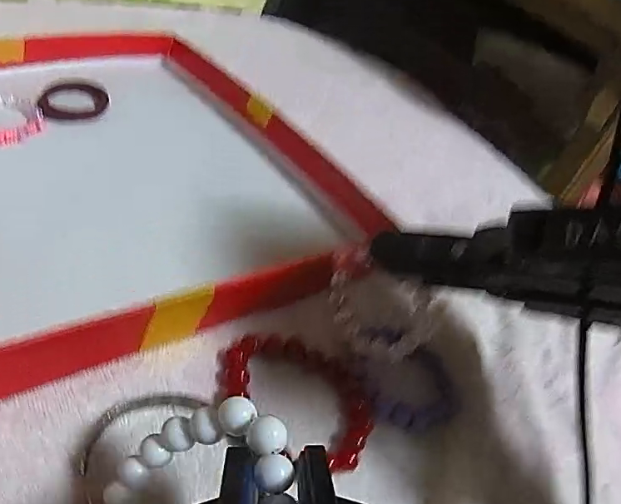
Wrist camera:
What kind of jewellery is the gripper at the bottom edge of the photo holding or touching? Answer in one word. Bracelet
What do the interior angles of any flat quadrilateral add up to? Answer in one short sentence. They add up to 360 degrees.
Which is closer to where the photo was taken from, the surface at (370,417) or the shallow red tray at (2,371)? shallow red tray at (2,371)
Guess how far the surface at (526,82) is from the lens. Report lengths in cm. 82.9
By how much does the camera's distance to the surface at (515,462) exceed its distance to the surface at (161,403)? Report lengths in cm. 4.6
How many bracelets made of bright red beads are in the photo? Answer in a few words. Just one
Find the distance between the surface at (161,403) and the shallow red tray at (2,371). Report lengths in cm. 5.8
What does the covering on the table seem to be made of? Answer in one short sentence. It seems to be made of white fabric.
